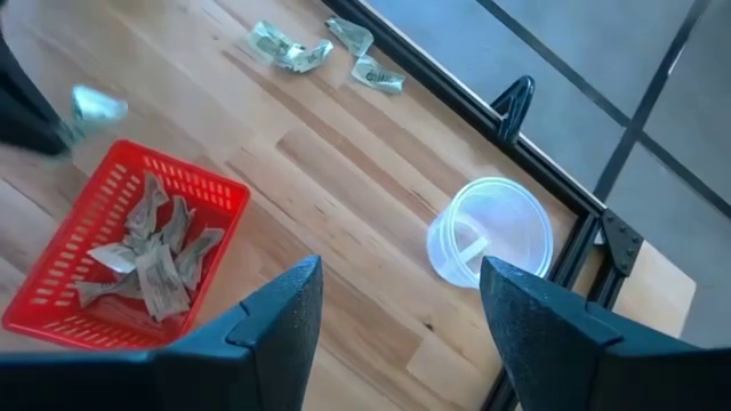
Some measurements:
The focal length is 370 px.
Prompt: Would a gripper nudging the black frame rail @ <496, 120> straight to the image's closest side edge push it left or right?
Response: Right

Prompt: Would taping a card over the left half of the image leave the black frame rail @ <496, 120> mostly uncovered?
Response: Yes

